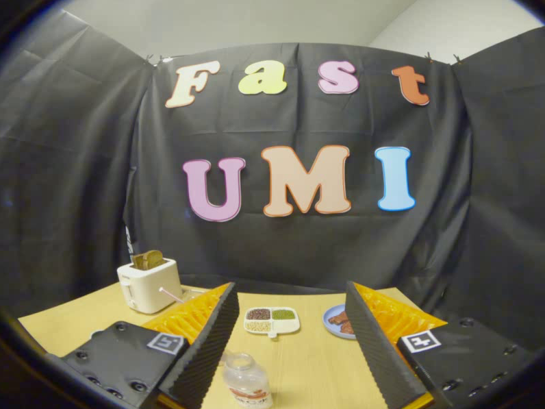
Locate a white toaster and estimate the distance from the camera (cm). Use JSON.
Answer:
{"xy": [150, 283], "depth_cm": 57.2}

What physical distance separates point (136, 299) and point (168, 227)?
1.830 feet

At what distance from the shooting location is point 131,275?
552mm

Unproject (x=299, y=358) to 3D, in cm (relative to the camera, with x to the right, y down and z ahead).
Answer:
(4.7, 40.1, 39.0)

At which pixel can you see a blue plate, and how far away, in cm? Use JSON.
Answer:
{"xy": [337, 322], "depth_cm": 52.9}

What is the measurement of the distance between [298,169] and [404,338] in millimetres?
869

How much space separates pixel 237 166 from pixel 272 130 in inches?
9.38

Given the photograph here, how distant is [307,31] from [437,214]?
56.22 inches

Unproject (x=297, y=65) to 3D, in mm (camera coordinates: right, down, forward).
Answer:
(103, -809, 931)

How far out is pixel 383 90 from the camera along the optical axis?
2.748ft

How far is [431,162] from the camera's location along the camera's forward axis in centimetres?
76.2

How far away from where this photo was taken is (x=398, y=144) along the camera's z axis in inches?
31.99

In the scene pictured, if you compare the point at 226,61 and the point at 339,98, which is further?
the point at 226,61

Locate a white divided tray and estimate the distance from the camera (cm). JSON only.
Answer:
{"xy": [271, 320], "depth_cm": 57.1}

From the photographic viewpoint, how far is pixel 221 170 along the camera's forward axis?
38.78 inches

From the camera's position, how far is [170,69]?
1124 millimetres

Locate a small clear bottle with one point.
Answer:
(246, 381)

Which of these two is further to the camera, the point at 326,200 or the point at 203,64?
the point at 203,64

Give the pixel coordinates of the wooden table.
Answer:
(314, 369)

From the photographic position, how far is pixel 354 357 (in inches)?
14.46

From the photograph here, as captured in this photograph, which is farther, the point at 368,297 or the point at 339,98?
the point at 339,98

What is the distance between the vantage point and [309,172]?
2.919 feet
